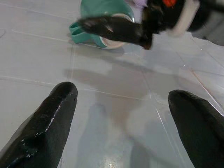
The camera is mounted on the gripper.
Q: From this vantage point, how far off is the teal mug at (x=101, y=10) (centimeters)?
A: 22.4 centimeters
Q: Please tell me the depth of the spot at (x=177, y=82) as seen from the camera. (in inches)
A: 9.0 inches
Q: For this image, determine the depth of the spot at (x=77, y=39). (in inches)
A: 9.5 inches
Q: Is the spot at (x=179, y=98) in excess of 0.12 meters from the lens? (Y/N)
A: N
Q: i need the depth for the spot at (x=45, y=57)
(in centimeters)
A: 20.2 centimeters
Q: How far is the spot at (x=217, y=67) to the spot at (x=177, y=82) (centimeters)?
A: 14.8 centimeters
